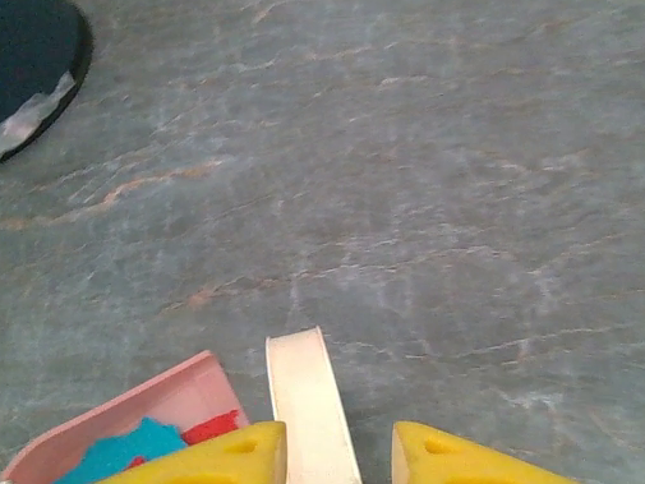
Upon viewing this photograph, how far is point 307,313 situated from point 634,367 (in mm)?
182

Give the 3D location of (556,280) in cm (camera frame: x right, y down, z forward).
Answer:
(13.6, 2.2, 28.4)

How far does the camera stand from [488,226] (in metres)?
0.307

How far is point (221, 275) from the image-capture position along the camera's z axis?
322 millimetres

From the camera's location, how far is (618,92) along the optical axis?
13.32 inches

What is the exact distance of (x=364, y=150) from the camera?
350 millimetres

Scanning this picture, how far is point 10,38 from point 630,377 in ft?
1.502

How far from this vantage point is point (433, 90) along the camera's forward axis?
1.199 ft

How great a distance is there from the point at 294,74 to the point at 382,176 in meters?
0.121

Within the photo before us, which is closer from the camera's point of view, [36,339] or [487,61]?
[36,339]

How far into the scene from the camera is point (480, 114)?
348mm

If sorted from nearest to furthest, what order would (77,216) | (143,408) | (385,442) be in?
(385,442) < (143,408) < (77,216)

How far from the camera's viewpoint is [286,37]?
0.417m

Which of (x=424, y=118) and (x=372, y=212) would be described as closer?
(x=372, y=212)

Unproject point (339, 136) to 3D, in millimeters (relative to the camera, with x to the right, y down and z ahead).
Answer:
(12, -76, 360)

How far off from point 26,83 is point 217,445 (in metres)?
0.401

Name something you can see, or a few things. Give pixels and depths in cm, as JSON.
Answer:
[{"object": "cream brush", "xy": [312, 428], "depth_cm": 16.2}]

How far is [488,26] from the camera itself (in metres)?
0.387
